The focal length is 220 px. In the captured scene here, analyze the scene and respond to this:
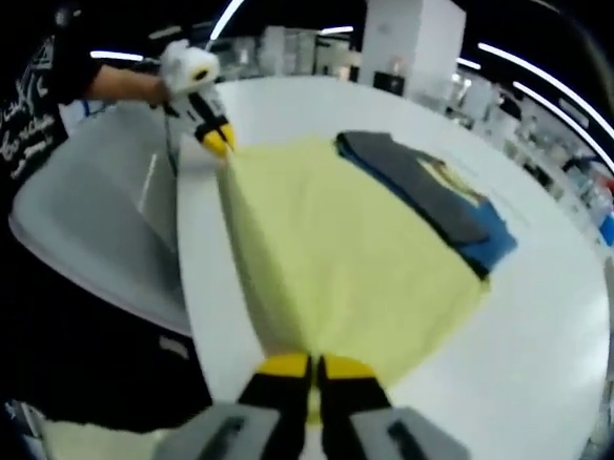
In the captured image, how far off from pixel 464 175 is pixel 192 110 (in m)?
0.459

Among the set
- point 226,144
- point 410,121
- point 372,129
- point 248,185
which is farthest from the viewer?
point 410,121

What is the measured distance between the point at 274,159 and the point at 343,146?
0.388 ft

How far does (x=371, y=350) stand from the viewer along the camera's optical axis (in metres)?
0.135

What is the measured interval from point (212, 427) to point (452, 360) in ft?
0.569

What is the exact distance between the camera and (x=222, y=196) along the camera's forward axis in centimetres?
26.3

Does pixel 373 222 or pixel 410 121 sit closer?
pixel 373 222

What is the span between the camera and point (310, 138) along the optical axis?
377 millimetres

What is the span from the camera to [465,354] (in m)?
0.127

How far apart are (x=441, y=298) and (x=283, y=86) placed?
0.938 meters

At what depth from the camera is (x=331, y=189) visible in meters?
0.260

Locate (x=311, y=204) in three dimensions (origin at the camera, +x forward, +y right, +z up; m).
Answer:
(0.239, 0.005, 0.028)

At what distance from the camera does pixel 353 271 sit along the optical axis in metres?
0.184

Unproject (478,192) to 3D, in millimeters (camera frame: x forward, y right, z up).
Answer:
(284, 283, 69)

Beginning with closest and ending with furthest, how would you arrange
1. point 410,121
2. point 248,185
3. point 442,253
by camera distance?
point 442,253 < point 248,185 < point 410,121

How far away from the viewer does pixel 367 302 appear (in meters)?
0.163

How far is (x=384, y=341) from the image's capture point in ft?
0.458

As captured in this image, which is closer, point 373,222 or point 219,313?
point 219,313

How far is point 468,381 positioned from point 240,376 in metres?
0.179

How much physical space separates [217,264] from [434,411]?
224mm

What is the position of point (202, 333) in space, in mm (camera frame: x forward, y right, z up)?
(148, -84, -81)

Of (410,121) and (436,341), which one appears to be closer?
(436,341)

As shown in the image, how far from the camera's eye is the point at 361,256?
0.642ft
